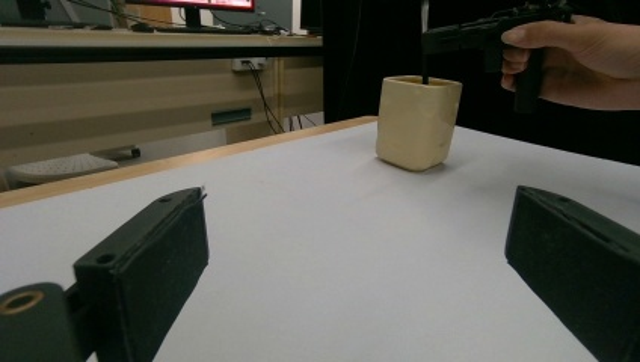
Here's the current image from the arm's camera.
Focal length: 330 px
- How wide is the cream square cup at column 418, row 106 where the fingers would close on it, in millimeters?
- 95 mm
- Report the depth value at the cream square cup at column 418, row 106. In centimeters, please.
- 38.5 cm
